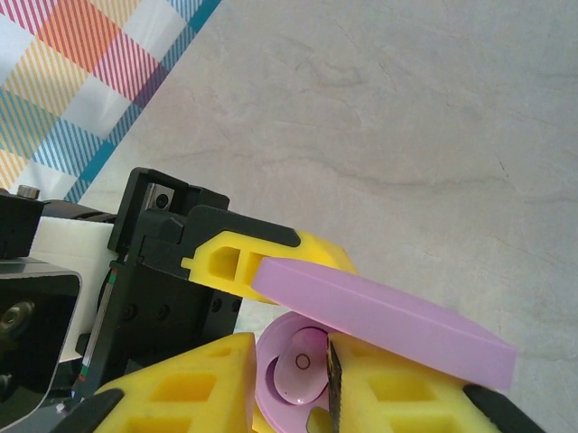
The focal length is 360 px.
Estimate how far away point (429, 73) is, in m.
0.414
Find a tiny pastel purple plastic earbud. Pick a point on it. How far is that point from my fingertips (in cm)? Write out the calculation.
Where the fingertips would meet: pixel (290, 351), depth ≈ 9.3 cm
Tiny pastel purple plastic earbud: pixel (300, 376), depth ≈ 9.9 cm
Forward = object depth - fingertip depth = 9.9 - 9.3 = 0.6 cm
Right of the fingertips ≈ 0.3 cm
Down from the fingertips ≈ 0.9 cm
Total distance = √(forward² + right² + down²) = √(0.6² + 0.3² + 0.9²) = 1.1 cm
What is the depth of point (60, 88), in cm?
55.4
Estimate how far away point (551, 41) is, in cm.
36.8
